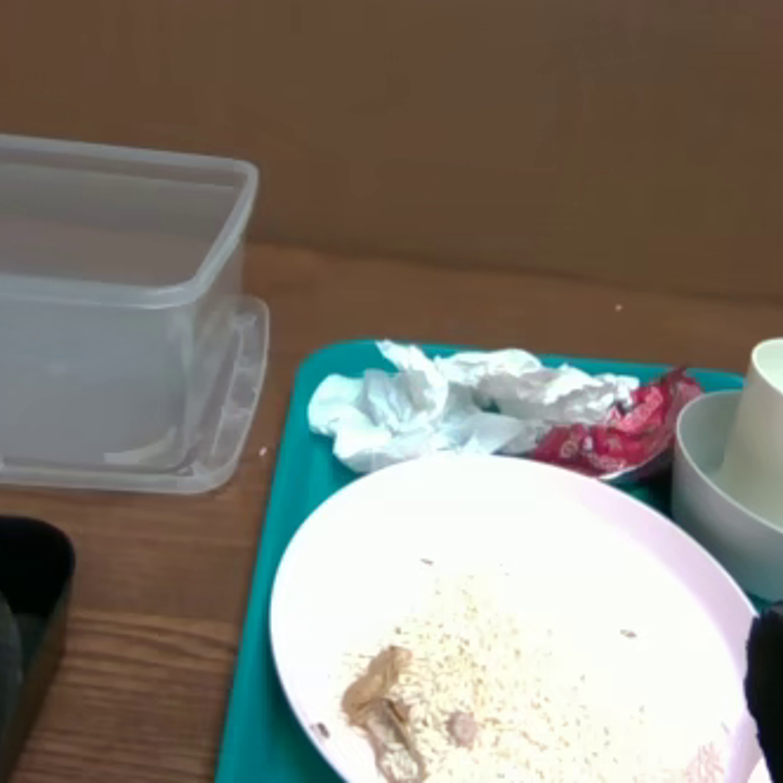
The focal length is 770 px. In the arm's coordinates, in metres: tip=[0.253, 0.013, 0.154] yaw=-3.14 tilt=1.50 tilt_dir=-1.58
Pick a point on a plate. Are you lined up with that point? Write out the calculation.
Plate: pixel (515, 619)
Spot straight below the gripper: below the picture
Gap right in the picture ≈ 0.070 m
Gap up in the picture ≈ 0.146 m
Picture right, in the arm's axes = (cos(yaw), sin(yaw)) = (cos(-3.14), sin(-3.14)) = (-1.000, -0.002)
Picture up, in the arm's axes = (-sin(yaw), cos(yaw)) = (0.002, -1.000)
Move = gap right * picture right + gap up * picture up = 0.070 * (-1.000, -0.002) + 0.146 * (0.002, -1.000) = (-0.070, -0.146) m
Goal = tip + move = (0.253, 0.013) + (-0.070, -0.146) = (0.183, -0.133) m
Distance to move = sqrt((-0.070)^2 + (-0.146)^2) = 0.162 m
Lined up (within 0.02 m)? 0.162 >= 0.02, so no
